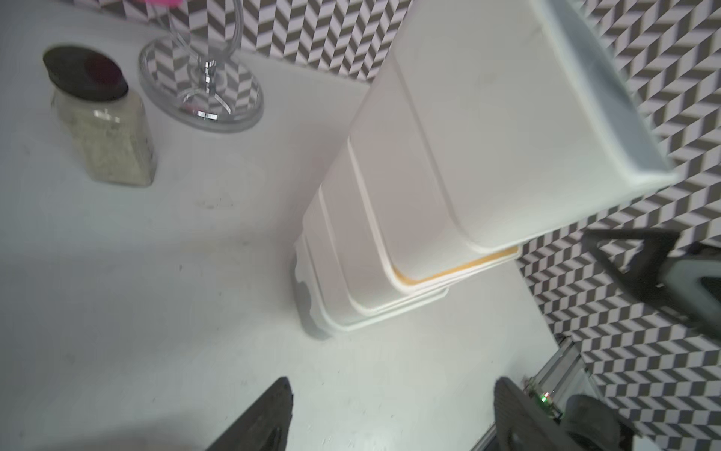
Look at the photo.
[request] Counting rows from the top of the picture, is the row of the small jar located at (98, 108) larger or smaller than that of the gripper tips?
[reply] smaller
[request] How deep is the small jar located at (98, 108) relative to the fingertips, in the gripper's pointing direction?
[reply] 17.0 centimeters
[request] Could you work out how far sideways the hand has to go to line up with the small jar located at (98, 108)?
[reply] 23.1 centimeters left
